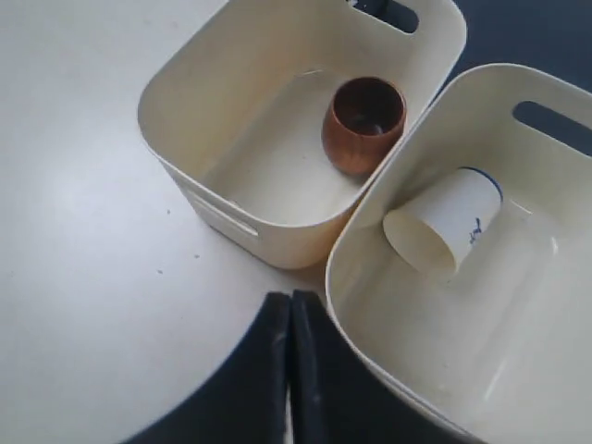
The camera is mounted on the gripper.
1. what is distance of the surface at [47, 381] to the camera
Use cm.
~38.9 centimetres
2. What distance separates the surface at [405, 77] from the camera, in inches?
~17.6 inches
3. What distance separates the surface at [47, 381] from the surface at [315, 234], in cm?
~27.2 centimetres
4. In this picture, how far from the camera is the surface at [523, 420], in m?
~0.361 metres
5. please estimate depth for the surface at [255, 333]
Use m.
~0.093 metres
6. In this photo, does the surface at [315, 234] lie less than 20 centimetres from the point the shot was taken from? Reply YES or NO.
NO
